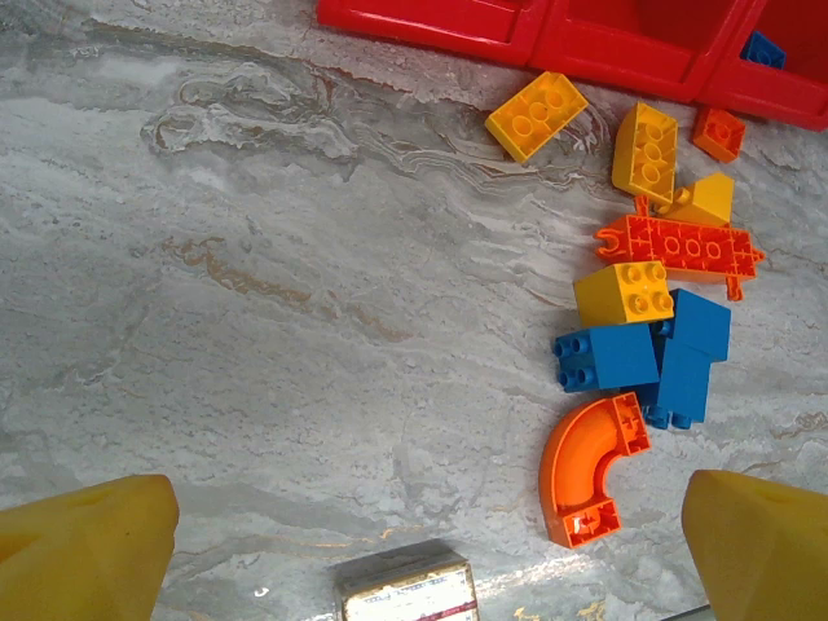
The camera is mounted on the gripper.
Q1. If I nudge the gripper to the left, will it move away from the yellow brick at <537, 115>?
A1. Yep.

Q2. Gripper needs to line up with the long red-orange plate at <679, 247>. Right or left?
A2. right

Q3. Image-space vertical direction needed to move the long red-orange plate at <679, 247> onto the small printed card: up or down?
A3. down

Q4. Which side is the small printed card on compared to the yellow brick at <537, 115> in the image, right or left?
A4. left

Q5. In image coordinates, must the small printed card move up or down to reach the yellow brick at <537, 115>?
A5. up

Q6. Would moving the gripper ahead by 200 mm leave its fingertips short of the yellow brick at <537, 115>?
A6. Yep.

